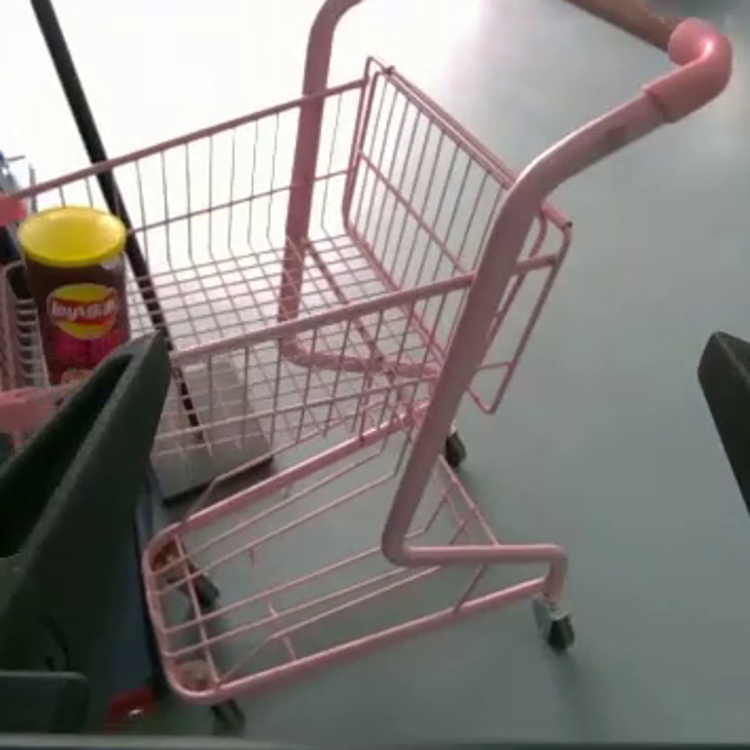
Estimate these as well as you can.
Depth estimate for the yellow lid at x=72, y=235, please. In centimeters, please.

I'd say 47.9 cm.

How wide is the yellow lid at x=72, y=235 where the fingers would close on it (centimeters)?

About 6.7 cm, judging by the image.

